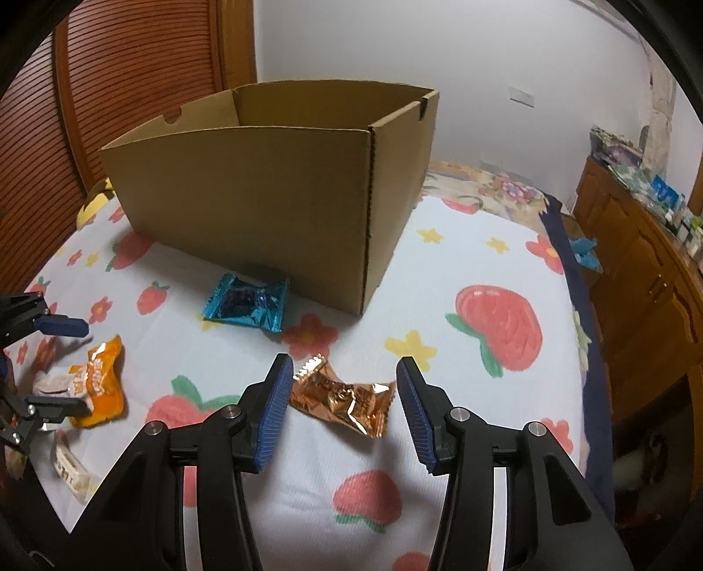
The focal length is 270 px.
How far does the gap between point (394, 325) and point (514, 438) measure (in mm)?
119

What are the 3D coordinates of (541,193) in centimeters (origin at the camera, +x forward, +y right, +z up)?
(92.5, 89.0, 43.8)

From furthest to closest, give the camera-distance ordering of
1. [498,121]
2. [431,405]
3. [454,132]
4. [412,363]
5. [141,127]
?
[454,132] > [498,121] > [141,127] > [412,363] > [431,405]

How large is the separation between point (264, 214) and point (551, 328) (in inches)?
8.83

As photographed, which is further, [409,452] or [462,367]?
[462,367]

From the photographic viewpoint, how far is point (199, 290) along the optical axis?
7.85 inches

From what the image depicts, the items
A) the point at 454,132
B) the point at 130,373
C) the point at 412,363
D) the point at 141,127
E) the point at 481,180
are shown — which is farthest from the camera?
the point at 454,132

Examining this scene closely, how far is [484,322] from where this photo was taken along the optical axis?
0.581 feet

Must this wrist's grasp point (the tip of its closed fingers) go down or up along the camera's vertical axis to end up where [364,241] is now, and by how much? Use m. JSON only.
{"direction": "up", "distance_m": 0.061}

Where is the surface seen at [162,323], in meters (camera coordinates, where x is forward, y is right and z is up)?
(0.177, -0.143, -0.025)

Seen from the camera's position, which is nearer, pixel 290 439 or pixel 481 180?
pixel 290 439

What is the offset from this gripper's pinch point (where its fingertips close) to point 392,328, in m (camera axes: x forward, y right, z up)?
(0.047, 0.031, 0.011)

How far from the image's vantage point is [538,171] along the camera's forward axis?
1423mm

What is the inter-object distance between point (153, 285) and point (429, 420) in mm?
243

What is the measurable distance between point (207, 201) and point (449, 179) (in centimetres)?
104.7

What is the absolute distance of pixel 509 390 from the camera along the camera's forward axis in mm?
141

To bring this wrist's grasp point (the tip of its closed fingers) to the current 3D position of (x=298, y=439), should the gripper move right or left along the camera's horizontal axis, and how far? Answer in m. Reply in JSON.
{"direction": "left", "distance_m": 0.026}

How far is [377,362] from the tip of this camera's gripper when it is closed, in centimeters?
3.8

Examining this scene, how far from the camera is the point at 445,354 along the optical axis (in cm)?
16.3

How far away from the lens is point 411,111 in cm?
13.0

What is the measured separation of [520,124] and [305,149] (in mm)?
1951

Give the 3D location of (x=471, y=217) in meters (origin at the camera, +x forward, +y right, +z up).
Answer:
(0.262, 0.137, 0.079)

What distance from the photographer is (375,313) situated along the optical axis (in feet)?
0.606

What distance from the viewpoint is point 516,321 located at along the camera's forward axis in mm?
176

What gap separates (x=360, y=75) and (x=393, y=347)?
1.976 metres

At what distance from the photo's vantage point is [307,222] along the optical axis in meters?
0.135

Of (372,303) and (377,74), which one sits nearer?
(372,303)
